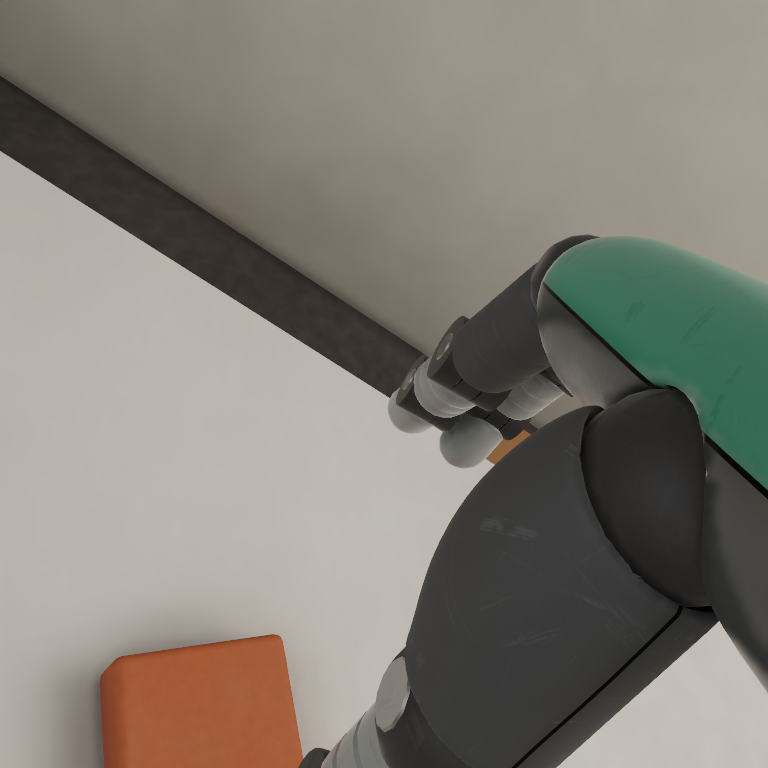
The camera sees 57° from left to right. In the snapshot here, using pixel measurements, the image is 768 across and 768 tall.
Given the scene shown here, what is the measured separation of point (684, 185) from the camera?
1.402 m

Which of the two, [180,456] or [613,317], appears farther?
[180,456]

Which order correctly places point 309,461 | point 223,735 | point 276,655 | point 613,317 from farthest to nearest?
point 309,461 → point 276,655 → point 223,735 → point 613,317

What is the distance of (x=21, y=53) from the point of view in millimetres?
1604

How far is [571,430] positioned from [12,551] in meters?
0.407

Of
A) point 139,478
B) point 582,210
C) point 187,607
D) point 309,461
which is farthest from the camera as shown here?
point 582,210

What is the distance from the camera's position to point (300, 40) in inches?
55.60

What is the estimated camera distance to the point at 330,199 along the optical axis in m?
1.646

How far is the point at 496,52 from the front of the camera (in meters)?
1.328

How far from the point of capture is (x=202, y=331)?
0.569m

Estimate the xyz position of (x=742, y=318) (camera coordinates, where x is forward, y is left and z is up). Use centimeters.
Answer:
(9.6, -4.9, 0.9)

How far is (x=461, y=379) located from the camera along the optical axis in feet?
0.671

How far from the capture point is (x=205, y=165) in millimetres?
1676

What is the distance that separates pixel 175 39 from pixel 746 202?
47.75 inches

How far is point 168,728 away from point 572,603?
0.343m

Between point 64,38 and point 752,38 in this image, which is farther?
point 64,38

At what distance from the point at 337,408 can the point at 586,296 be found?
47.7 centimetres

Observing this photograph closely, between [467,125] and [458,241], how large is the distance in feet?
0.904

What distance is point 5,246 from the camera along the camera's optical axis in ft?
1.702

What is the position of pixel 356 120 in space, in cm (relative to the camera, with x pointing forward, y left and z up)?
(149.6, 5.8, 55.9)

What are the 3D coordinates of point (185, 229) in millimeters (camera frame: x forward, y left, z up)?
(1698, 478, 372)

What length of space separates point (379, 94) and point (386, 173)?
17.3 centimetres

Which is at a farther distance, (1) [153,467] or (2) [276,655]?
(1) [153,467]
